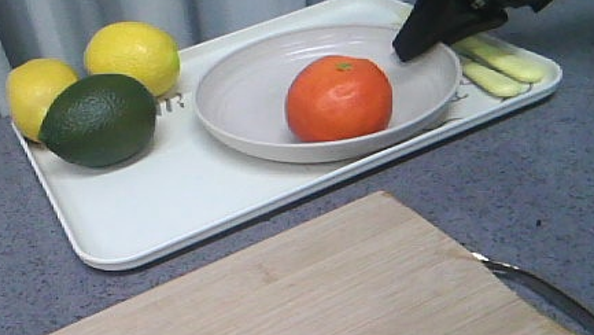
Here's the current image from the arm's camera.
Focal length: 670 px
Quick check: width of the orange at <338, 100>? No need to be exact. 68 mm, roughly.
Quick check: width of the dark green lime at <98, 122>? No need to be exact. 71 mm, roughly.
Can you tell how far the dark green lime at <98, 122> is from the camera? No need to be exact. 466 mm, roughly.
